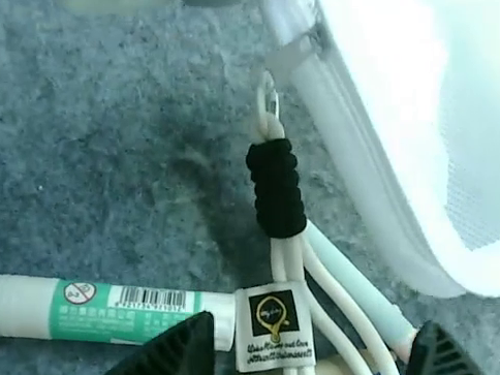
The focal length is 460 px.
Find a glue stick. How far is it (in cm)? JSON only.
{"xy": [18, 305], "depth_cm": 14.6}
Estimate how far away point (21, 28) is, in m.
0.185
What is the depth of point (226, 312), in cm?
15.5
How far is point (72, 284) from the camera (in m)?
0.153
